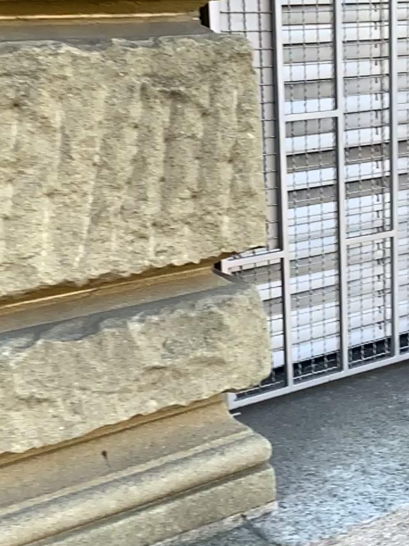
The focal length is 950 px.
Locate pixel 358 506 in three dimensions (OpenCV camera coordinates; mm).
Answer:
(326, 494, 2020)

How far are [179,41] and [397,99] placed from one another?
1.23 metres

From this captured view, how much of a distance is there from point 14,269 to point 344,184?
137 cm

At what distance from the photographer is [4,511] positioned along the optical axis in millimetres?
1733

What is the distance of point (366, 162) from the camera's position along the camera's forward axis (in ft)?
9.09

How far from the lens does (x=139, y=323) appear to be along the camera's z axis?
177cm

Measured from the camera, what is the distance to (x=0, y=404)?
165 centimetres

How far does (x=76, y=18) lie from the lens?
1683 millimetres

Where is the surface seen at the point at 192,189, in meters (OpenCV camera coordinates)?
(-0.02, -0.16, 1.78)

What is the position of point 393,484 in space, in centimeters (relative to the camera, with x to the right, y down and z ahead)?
(42, 47, 211)

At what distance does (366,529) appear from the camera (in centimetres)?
199

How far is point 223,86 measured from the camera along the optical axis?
5.86 ft

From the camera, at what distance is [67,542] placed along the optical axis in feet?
5.95

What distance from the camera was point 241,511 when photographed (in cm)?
198
